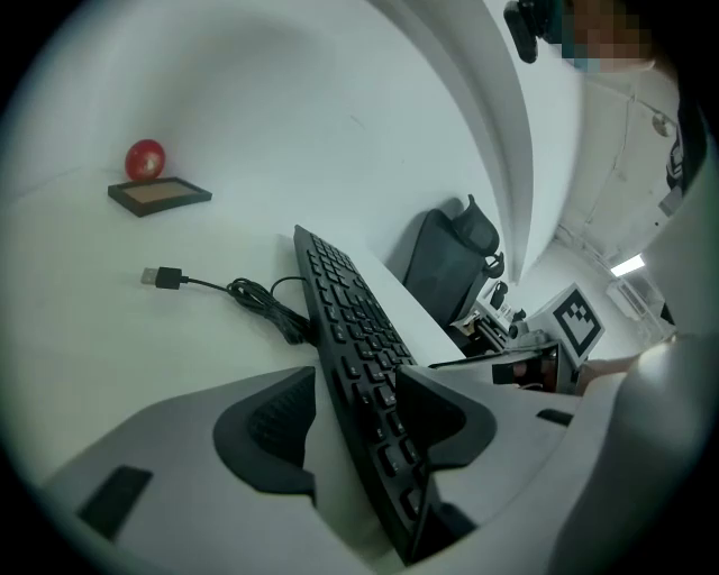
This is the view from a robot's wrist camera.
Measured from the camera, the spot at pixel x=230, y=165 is 26.0 centimetres away.
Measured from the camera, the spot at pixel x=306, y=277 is 17.8 centimetres away.
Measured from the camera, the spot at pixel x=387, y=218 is 54.6 centimetres away.
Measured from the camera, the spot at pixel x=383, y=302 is 30.0 centimetres away.
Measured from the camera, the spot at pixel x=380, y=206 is 50.3 centimetres away.
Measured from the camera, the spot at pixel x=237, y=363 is 9.8 centimetres away.
